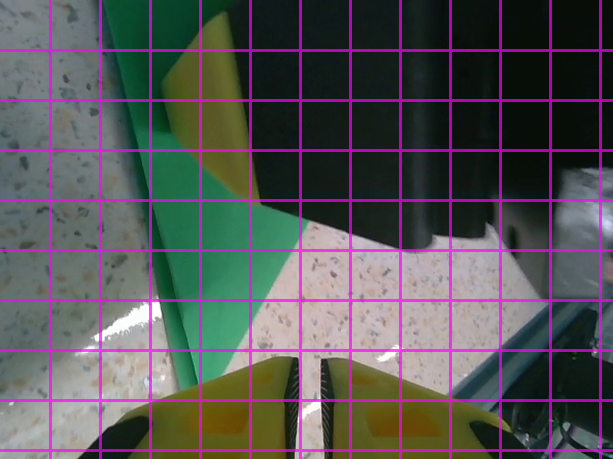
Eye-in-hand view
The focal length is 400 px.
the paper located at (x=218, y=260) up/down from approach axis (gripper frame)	0.8 centimetres up.
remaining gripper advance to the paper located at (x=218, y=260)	3.8 centimetres.
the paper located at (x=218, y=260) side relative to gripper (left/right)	Left.
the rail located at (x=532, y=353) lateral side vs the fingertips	Right.
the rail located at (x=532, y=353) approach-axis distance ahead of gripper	18.5 centimetres.
